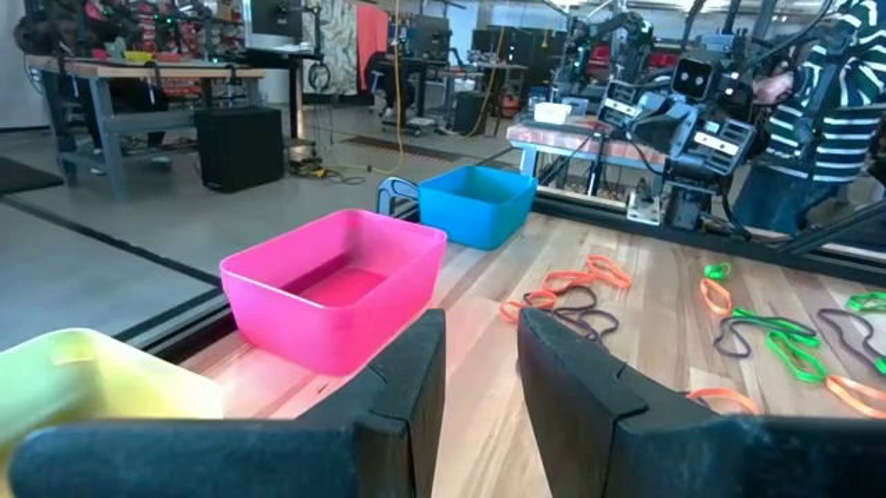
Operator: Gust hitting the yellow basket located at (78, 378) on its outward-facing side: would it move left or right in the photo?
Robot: Right
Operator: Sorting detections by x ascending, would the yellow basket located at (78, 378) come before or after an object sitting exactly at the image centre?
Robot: Before
